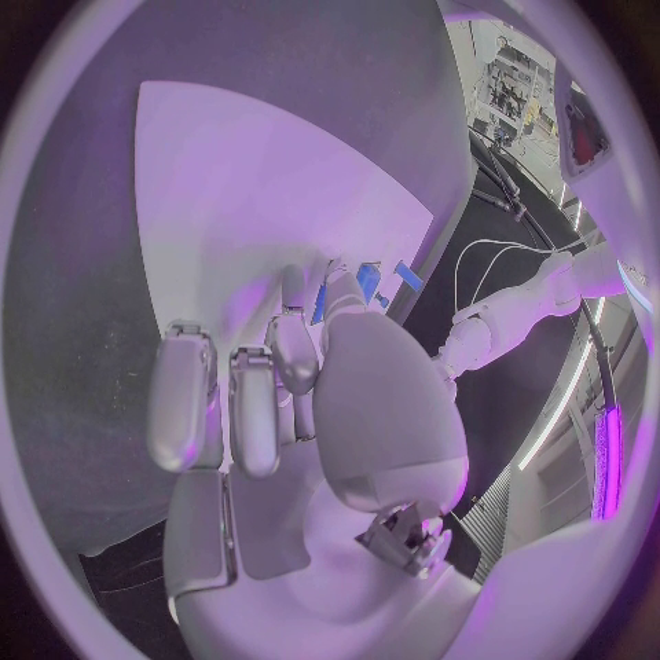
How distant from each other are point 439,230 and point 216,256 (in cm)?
48.8

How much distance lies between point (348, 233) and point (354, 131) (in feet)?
0.221

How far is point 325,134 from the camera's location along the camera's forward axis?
85 mm

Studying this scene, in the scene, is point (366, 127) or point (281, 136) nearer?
point (281, 136)

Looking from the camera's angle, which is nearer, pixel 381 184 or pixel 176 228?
pixel 176 228

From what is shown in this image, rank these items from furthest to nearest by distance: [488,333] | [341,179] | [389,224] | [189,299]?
[488,333] > [389,224] > [341,179] > [189,299]

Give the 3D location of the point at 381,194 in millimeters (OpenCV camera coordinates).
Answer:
(54, -101, 152)

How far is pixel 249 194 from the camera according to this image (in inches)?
3.12

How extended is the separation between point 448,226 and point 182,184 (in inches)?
24.52

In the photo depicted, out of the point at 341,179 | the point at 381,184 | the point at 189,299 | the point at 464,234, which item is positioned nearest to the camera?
the point at 189,299

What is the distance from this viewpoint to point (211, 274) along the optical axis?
0.289 ft

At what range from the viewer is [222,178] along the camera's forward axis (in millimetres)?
65

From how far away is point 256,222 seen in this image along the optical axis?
0.091 meters

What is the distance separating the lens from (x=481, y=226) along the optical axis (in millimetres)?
514

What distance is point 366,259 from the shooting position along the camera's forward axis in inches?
7.69

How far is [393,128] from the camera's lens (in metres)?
0.115

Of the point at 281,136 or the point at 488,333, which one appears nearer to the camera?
the point at 281,136

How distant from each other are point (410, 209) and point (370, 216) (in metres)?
0.096

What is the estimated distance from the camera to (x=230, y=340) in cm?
12.4

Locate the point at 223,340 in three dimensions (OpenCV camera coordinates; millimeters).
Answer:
(-70, 6, 120)

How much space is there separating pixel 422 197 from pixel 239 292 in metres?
0.260

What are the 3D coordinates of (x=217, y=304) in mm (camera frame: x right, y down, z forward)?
(-64, -12, 101)

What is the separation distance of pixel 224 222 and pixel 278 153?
0.039 metres
